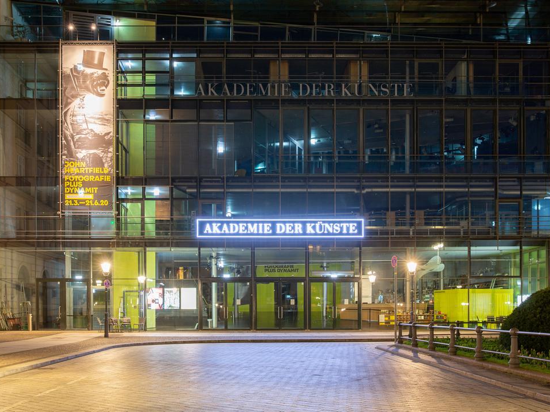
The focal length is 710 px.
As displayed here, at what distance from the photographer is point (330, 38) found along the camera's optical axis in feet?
132

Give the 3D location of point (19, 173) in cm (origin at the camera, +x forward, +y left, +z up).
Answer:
(3801, 1356, 172)

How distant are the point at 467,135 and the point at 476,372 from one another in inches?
908

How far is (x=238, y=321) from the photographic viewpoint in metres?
37.2

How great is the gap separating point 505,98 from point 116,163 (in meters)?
20.7

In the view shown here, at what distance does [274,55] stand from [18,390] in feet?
88.5

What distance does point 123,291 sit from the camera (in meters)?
37.8

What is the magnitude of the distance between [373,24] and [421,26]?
282 cm

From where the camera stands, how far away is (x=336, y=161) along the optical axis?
122 feet

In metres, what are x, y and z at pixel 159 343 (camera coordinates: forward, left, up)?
(29.61, 4.79, -5.70)

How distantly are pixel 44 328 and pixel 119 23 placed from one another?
17.4 m

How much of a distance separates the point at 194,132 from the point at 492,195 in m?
16.0

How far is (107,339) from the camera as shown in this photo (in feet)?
99.7

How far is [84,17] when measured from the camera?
131 ft

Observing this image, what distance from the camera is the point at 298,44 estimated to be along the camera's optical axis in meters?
38.0

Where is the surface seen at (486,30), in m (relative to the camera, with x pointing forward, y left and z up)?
(41.62, -12.49, 10.39)

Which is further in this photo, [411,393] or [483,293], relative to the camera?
[483,293]

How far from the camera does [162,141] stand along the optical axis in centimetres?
3741

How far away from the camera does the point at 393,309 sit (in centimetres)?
3735

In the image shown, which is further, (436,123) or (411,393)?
(436,123)

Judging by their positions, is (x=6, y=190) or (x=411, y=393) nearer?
(x=411, y=393)
